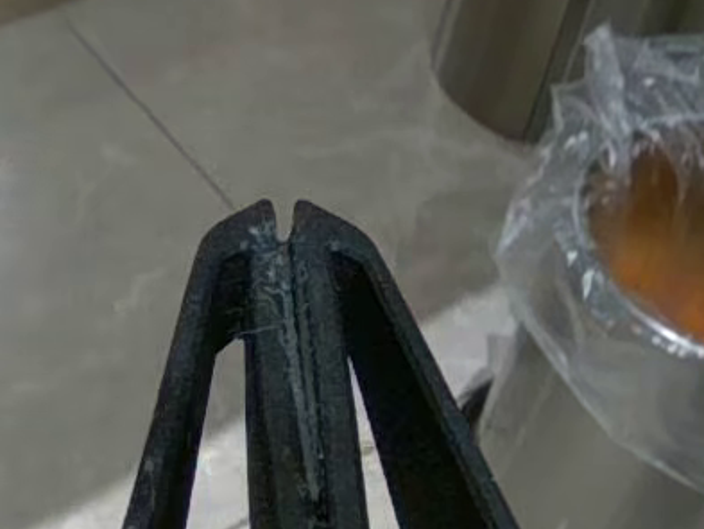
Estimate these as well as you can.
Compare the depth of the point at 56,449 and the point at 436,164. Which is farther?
The point at 436,164

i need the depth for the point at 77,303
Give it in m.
0.977 m

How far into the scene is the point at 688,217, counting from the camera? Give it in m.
0.779 m

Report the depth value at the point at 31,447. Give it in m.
0.877 m

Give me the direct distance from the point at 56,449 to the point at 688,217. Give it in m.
0.481 m

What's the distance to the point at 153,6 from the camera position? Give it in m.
1.258 m

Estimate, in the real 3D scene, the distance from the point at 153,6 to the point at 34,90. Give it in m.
0.184 m

